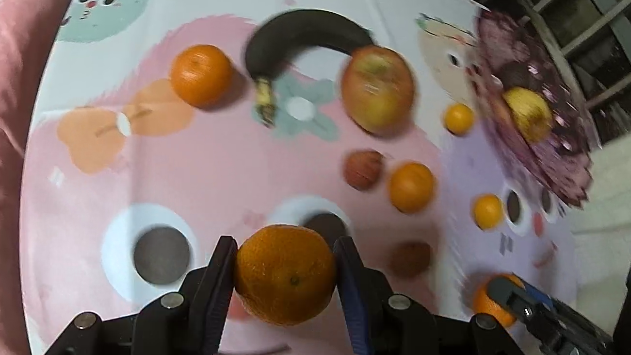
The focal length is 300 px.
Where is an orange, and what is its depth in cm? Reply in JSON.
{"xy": [286, 266], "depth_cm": 9.5}
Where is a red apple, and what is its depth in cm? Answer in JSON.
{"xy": [378, 82], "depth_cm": 19.8}
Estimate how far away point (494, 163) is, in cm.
27.5
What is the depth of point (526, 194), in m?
0.28
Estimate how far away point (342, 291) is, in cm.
9.8
